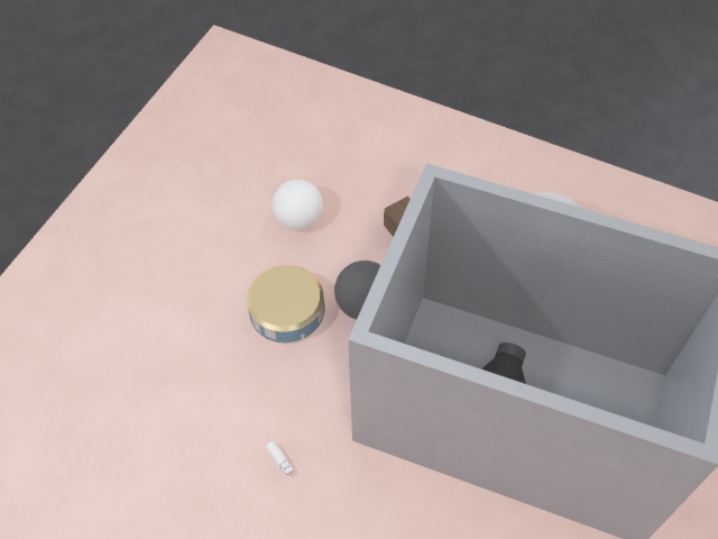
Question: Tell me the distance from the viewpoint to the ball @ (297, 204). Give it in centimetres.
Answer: Around 99.9 cm.

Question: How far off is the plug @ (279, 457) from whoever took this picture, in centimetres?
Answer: I'd estimate 87.7 cm.

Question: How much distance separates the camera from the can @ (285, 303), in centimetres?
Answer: 94.9 cm from the camera.

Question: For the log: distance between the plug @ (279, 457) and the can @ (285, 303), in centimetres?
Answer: I get 16.8 cm.

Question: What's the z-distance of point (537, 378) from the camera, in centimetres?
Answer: 93.2 cm from the camera.

